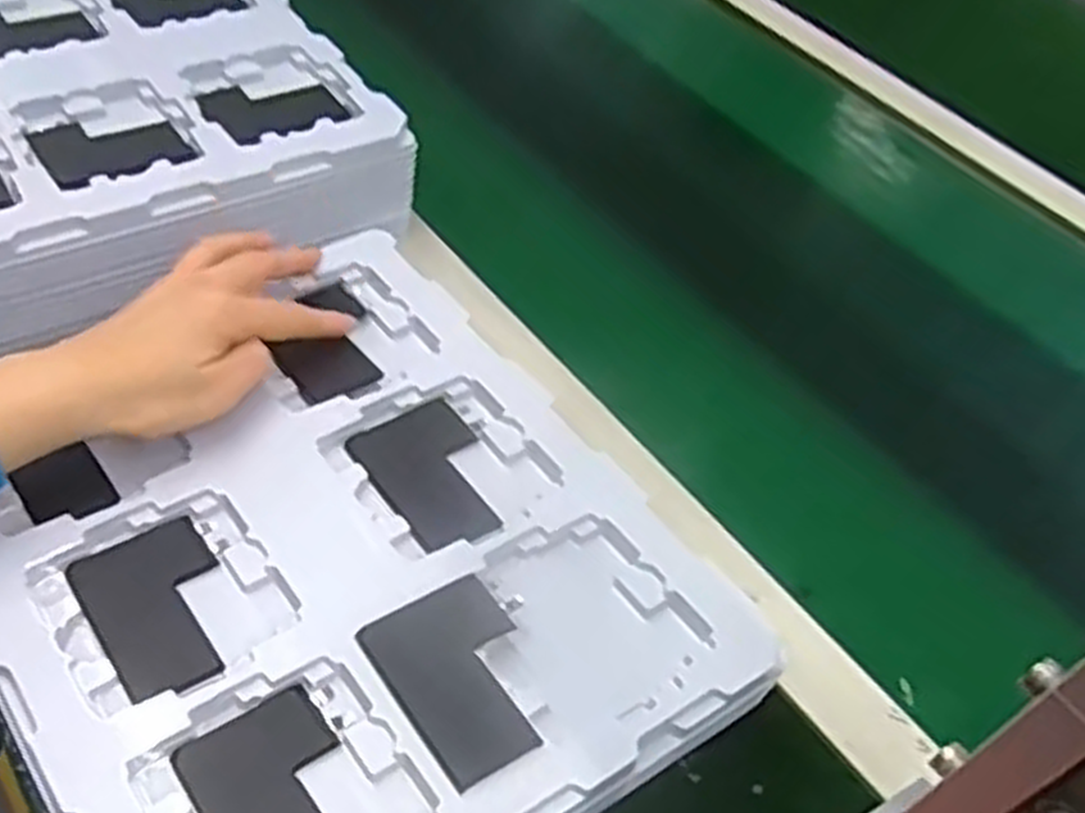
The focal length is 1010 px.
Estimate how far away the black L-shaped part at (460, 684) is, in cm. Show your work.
Opposite edges: (415, 601), (514, 760)
Actual span ≈ 7.4 cm
Span in the image = √((514 − 415)² + (760 − 601)²) = 187 px
Distance = focal length × actual span / span in the image = 1010 × 7.4 / 187 = 40.0 cm
